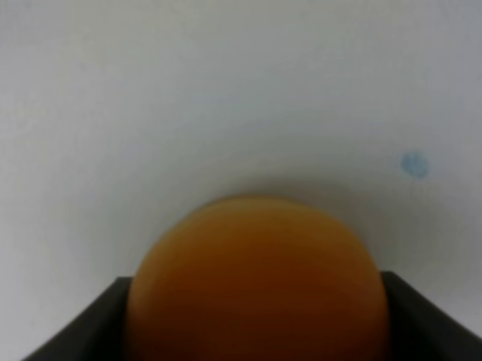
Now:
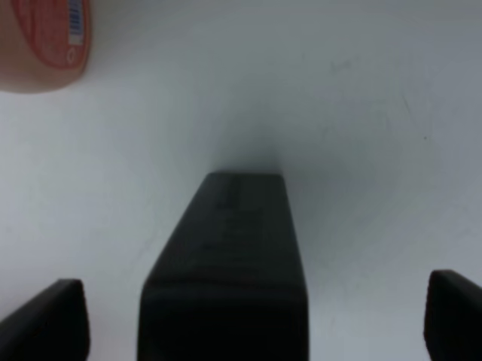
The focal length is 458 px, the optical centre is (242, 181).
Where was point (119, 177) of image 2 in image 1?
out of view
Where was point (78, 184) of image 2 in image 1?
out of view
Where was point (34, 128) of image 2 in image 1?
out of view
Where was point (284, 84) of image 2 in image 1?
out of view
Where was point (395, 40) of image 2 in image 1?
out of view
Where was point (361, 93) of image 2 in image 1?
out of view
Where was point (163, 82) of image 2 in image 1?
out of view
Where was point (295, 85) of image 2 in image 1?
out of view
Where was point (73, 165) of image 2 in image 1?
out of view
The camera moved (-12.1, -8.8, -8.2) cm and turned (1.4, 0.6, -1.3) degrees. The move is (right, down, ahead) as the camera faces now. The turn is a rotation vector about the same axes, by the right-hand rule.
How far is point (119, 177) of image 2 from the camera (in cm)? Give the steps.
Same point in image 1: out of view, so can't triangulate
Depth by eye ≈ 19.6 cm
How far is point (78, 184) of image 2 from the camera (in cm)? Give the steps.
Same point in image 1: out of view, so can't triangulate
Depth by eye ≈ 19.6 cm
